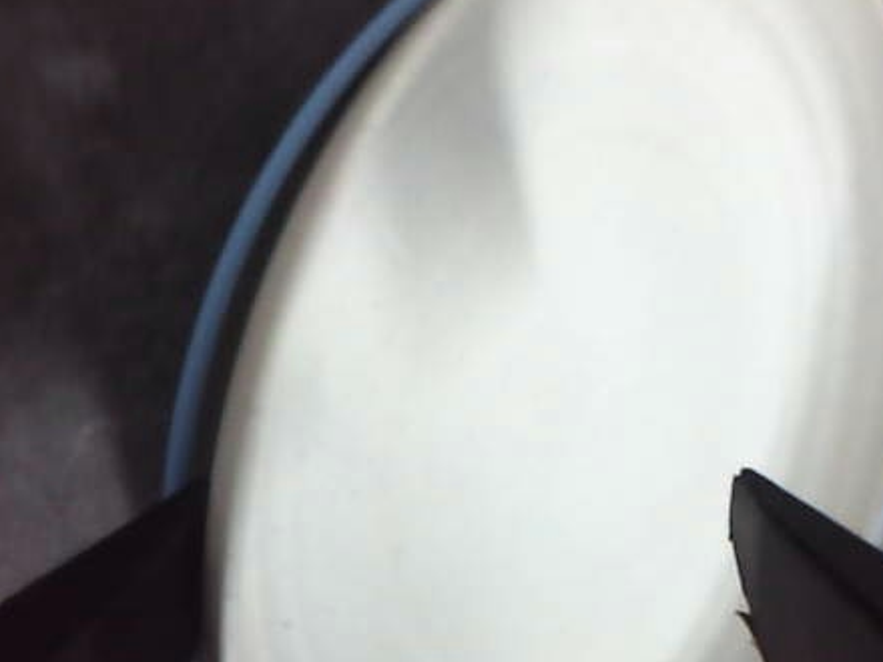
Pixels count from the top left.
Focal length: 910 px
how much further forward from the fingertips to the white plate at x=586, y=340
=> 6.7cm
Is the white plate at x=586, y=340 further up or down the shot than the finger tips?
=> up
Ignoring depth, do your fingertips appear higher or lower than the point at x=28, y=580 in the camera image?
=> higher
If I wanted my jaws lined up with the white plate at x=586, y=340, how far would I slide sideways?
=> 2.1cm right
